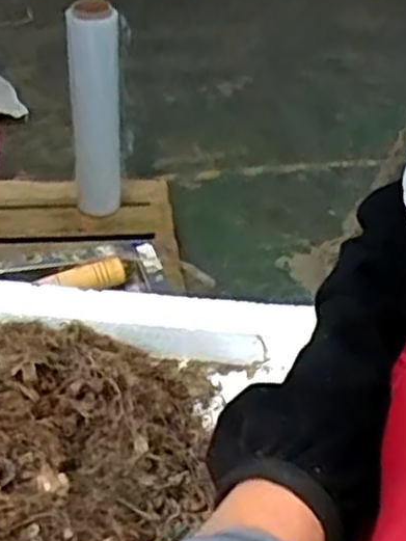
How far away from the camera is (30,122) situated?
2016 millimetres

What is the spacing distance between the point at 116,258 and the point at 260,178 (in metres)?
1.43

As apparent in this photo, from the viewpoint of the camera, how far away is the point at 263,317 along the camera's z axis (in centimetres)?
55.7

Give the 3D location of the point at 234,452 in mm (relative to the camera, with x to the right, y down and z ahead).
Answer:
(13, 79, 329)

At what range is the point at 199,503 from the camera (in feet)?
1.54

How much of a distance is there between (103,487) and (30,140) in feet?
5.23

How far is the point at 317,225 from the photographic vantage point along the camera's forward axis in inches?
79.94

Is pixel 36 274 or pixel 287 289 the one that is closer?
pixel 36 274

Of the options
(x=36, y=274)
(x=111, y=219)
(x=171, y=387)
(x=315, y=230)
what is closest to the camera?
(x=171, y=387)

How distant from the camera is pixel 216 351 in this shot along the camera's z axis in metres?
0.57

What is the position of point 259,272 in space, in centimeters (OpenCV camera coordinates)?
(13.7, 0.6, 187.6)

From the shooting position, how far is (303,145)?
2.21 meters

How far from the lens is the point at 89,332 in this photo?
0.56 m

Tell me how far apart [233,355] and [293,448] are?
266 millimetres

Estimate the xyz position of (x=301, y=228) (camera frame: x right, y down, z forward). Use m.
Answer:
(0.254, -0.107, 1.987)

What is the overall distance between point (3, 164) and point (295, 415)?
162.6cm

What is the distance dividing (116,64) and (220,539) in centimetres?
138.6

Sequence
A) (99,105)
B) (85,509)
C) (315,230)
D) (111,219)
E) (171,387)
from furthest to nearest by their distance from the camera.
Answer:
(315,230) > (111,219) > (99,105) > (171,387) > (85,509)

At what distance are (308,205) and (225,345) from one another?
60.32 inches

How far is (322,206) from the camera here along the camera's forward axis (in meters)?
2.06

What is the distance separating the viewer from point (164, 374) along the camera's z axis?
0.56 metres

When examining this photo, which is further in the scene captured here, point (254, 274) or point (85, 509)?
point (254, 274)

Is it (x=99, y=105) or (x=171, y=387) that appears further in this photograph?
(x=99, y=105)
